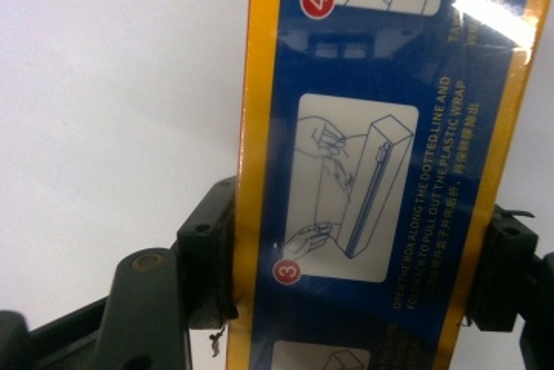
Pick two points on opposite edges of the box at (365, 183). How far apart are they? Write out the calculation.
Real size ≈ 5.3 cm
Edge pixels: (239, 176), (496, 191)
Size in pixels = sqrt((496 - 239)^2 + (191 - 176)^2) = 257 px
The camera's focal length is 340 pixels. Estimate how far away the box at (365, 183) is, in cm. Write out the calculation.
Depth = focal length * real size / size in pixels = 340 * 5.3 / 257 = 7.0 cm
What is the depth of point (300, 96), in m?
0.07
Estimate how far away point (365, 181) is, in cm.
6.9
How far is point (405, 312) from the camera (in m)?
0.08
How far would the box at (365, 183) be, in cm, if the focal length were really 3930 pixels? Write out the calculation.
Depth = focal length * real size / size in pixels = 3930 * 5.3 / 257 = 81.0 cm
